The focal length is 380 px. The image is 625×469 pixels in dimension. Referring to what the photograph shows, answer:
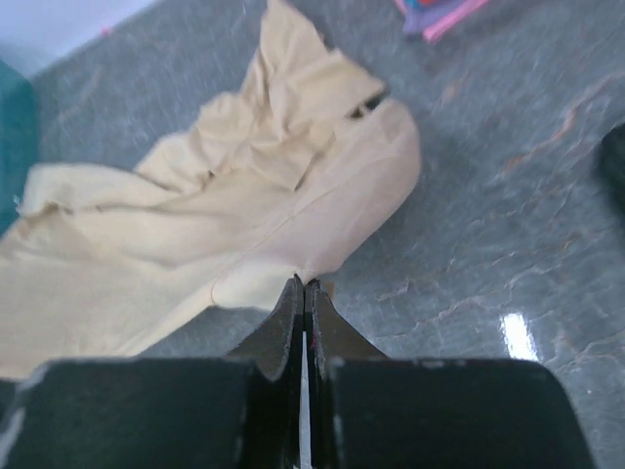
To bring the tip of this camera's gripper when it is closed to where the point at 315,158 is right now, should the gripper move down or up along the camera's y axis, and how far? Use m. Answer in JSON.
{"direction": "up", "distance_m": 0.108}

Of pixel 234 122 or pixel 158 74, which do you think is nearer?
pixel 234 122

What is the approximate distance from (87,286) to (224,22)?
412 mm

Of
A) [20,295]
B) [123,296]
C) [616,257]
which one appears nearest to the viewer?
[616,257]

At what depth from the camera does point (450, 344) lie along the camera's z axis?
1.171ft

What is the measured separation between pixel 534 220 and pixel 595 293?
78 mm

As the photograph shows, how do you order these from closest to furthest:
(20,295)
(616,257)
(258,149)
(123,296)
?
1. (616,257)
2. (258,149)
3. (123,296)
4. (20,295)

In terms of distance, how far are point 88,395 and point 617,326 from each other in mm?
395

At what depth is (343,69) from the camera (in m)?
0.433

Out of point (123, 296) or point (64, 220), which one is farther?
point (64, 220)

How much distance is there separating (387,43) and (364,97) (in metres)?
0.075

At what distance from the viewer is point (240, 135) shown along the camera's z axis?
0.475 meters

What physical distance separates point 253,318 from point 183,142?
0.251 m

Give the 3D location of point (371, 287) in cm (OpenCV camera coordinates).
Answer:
(6.3, 5.4, 39.4)

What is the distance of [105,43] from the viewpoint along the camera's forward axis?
2.067 ft

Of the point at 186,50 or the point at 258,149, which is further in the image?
the point at 186,50

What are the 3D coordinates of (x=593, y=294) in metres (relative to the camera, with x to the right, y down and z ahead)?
(0.240, 0.050, 0.321)

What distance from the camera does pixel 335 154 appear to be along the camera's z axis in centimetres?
42.1

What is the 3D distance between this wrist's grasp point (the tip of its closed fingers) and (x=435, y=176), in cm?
28.4

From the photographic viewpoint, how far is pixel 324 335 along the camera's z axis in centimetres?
9.0

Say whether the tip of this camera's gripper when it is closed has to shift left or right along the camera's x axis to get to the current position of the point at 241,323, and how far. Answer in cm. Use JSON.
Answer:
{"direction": "left", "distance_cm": 7.8}

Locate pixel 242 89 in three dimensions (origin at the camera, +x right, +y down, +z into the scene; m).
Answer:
(-0.086, -0.186, 0.484)

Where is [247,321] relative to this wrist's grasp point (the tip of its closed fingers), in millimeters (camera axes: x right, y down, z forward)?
(-71, 79, 292)

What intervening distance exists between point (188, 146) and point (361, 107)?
23.3cm

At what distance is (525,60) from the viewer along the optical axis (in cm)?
37.3

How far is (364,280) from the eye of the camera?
0.398 meters

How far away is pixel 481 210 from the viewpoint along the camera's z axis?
0.366 metres
